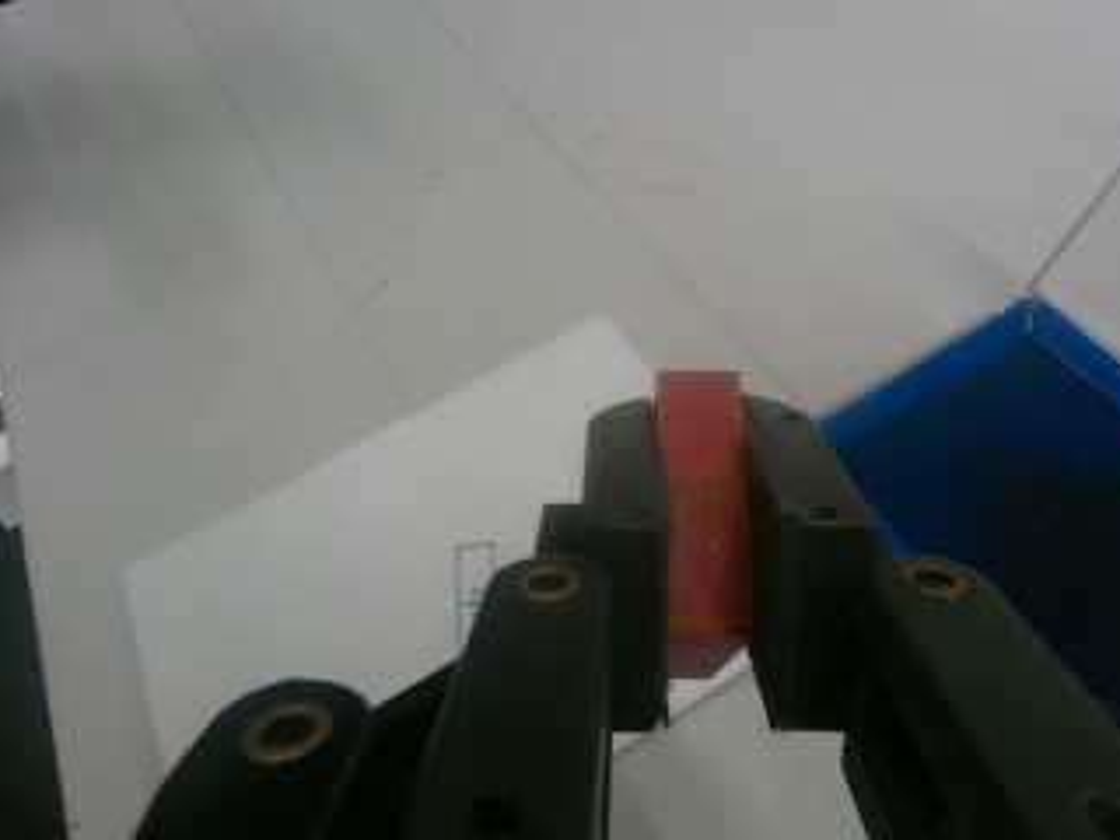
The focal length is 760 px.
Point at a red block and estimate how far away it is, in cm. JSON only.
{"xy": [701, 425], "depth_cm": 10.0}
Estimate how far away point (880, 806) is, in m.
0.068
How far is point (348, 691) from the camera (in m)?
0.061
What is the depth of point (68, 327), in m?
0.250
